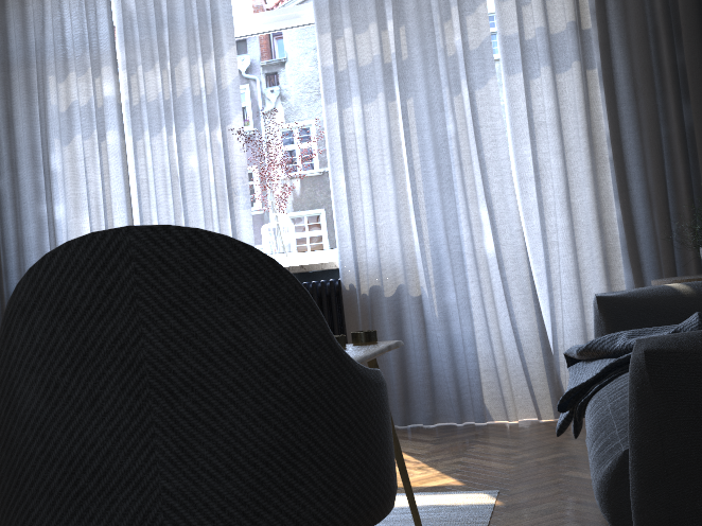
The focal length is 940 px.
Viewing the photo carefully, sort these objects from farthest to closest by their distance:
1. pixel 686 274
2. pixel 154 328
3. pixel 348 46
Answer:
pixel 348 46 → pixel 686 274 → pixel 154 328

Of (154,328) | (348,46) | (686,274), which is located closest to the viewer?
(154,328)

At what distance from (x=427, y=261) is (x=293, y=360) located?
330 cm

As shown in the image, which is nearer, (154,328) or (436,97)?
(154,328)

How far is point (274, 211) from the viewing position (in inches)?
204

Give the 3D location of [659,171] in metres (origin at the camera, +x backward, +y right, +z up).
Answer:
(-4.31, 1.37, 0.41)

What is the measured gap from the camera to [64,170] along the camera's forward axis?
5027 mm

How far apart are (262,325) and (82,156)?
13.5ft

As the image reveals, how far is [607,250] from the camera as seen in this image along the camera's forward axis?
4375 mm

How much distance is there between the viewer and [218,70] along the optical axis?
4792mm

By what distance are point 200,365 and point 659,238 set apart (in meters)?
3.51

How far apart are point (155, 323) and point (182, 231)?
0.40 feet

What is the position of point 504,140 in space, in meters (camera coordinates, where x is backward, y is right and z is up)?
(-4.50, 0.72, 0.58)

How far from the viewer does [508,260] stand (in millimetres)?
4433

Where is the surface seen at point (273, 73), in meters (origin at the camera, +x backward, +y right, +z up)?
(-5.18, -0.43, 1.05)

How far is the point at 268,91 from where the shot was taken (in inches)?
204

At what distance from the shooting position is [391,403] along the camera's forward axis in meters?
4.63

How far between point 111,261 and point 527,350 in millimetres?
3445

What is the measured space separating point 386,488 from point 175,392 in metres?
0.39

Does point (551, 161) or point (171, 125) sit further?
point (171, 125)

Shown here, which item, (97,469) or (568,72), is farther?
(568,72)

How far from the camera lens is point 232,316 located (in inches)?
47.8

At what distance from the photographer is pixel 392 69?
15.1ft
